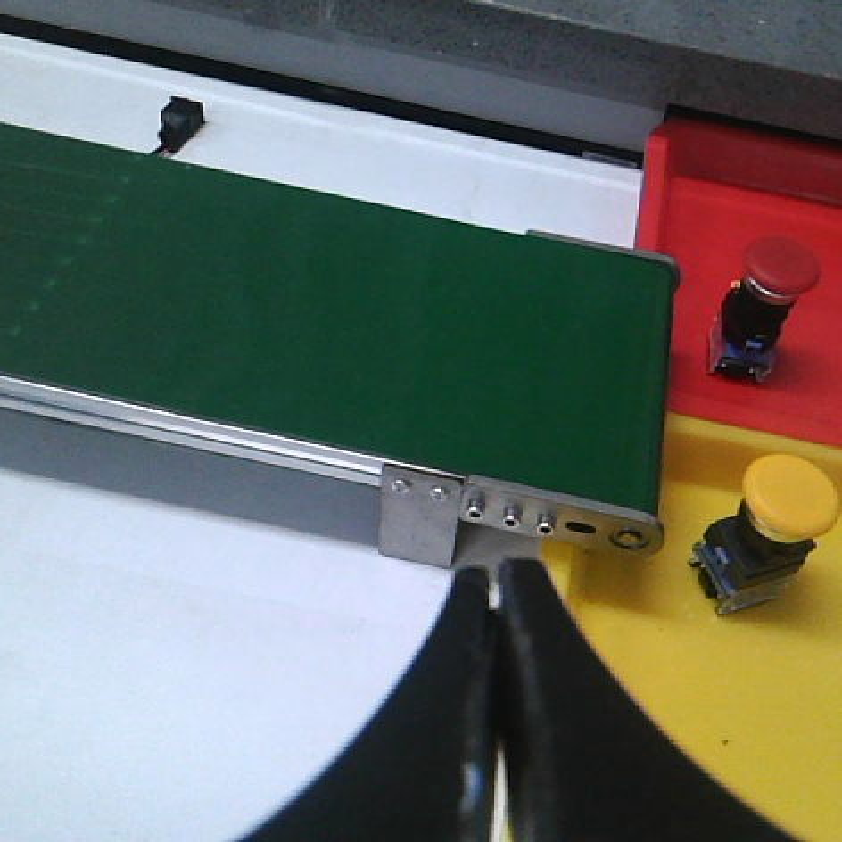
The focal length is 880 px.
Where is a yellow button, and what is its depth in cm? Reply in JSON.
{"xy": [791, 495], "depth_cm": 34.5}
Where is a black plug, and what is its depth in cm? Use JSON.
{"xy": [181, 118], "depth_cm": 55.8}
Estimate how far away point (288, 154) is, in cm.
56.6
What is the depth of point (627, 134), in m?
0.587
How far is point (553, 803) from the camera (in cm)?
6.6
